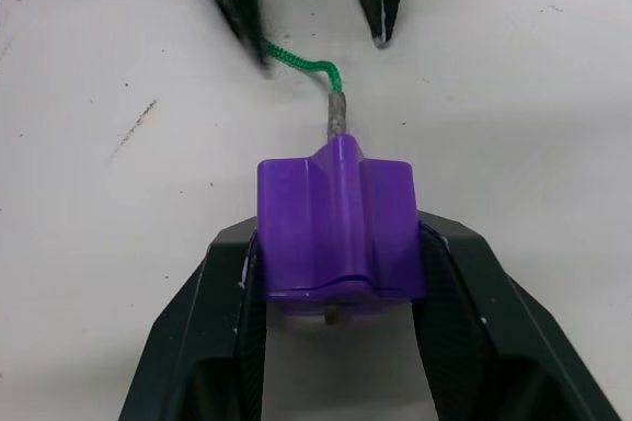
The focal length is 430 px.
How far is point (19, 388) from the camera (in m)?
0.091
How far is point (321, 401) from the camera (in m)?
0.088
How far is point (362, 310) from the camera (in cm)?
8.8
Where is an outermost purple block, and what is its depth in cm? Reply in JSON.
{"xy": [337, 208], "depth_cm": 7.5}
